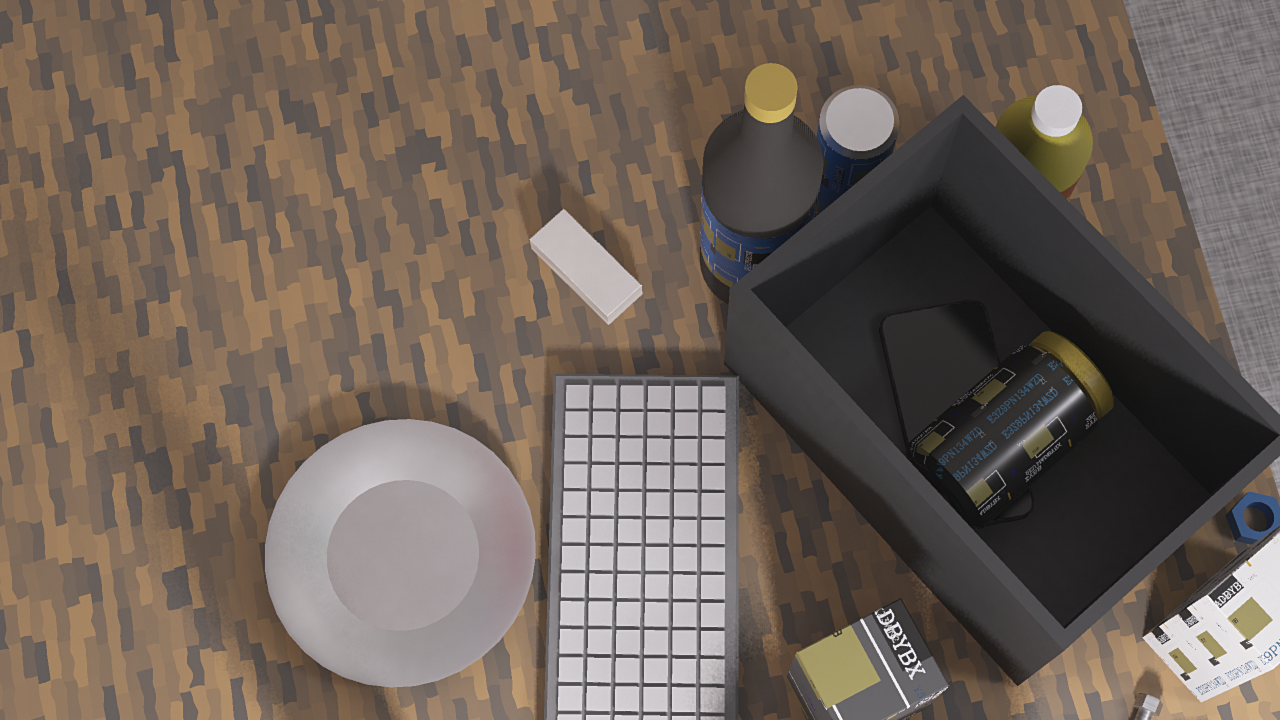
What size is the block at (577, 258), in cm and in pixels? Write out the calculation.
Real size ≈ 8.4 cm
Edge pixels: (545, 226), (626, 307)
Size in pixels = √((626 − 545)² + (307 − 226)²) = 115 px
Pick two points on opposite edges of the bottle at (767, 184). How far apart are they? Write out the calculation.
Real size ≈ 7.3 cm
Edge pixels: (702, 182), (819, 186)
Size in pixels = √((819 − 702)² + (186 − 182)²) = 117 px
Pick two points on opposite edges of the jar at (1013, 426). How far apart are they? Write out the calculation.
Real size ≈ 7.4 cm
Edge pixels: (976, 384), (1050, 468)
Size in pixels = √((1050 − 976)² + (468 − 384)²) = 112 px
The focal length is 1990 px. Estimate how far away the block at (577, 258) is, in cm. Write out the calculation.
Depth = focal length × real size ÷ size in pixels = 1990 × 8.4 ÷ 115 = 145.4 cm
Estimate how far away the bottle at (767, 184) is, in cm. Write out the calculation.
Depth = focal length × real size ÷ size in pixels = 1990 × 7.3 ÷ 117 = 124.2 cm
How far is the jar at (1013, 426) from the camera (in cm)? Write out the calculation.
Depth = focal length × real size ÷ size in pixels = 1990 × 7.4 ÷ 112 = 131.5 cm
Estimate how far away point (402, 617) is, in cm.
135.9
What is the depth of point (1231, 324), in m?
2.104
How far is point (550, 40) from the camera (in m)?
1.483
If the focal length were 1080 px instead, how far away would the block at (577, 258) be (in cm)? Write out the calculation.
Depth = focal length × real size ÷ size in pixels = 1080 × 8.4 ÷ 115 = 78.9 cm
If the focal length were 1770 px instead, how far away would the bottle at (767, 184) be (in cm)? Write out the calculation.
Depth = focal length × real size ÷ size in pixels = 1770 × 7.3 ÷ 117 = 110.4 cm
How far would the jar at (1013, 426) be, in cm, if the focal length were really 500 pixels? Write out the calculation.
Depth = focal length × real size ÷ size in pixels = 500 × 7.4 ÷ 112 = 33.0 cm
